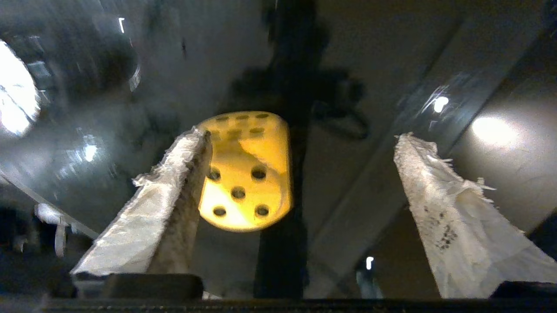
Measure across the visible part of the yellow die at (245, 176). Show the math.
Real size: about 7.0 cm
Edges: (245, 111), (245, 231)
Apparent size = 231 - 111 = 120 px
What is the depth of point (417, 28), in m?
0.154
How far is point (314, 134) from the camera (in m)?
0.183
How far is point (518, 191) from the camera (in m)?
0.198
